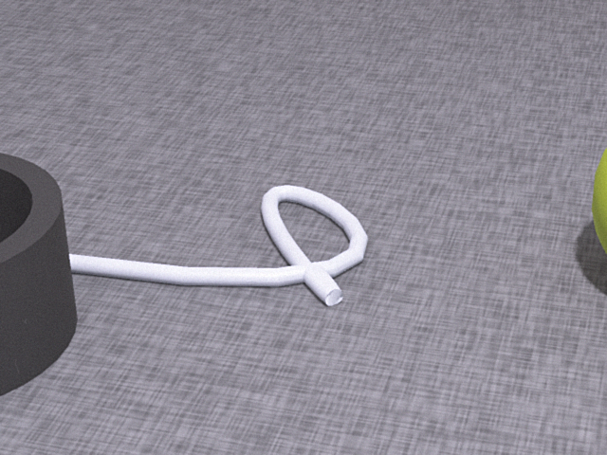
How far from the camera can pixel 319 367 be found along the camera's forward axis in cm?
43.8

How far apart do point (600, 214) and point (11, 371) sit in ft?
0.677

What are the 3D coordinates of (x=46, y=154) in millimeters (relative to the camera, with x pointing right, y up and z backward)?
(-114, 33, -580)

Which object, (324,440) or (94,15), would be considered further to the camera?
(94,15)

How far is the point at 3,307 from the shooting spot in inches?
16.34

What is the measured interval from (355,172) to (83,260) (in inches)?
5.15

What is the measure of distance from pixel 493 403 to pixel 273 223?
13.0 cm

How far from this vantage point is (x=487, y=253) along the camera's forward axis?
499 mm

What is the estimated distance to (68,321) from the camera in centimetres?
45.1

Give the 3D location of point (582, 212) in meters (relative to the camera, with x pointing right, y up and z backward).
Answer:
(0.112, 0.006, -0.525)

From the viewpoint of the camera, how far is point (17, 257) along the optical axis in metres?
0.413

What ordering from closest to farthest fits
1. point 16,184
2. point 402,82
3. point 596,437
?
point 596,437, point 16,184, point 402,82

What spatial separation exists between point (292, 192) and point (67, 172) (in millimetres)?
103

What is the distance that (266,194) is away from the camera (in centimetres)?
53.0

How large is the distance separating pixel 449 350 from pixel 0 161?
17.3 cm

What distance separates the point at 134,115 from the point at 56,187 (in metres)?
0.168

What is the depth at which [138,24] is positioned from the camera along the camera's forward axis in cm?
71.6

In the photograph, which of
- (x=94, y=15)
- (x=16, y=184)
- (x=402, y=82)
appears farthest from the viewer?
(x=94, y=15)

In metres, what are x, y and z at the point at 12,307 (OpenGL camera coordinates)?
(-0.093, -0.026, -0.418)

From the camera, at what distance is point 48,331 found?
0.436 meters

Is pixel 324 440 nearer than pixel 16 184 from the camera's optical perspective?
Yes

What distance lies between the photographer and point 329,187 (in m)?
0.548

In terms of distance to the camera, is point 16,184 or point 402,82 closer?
point 16,184
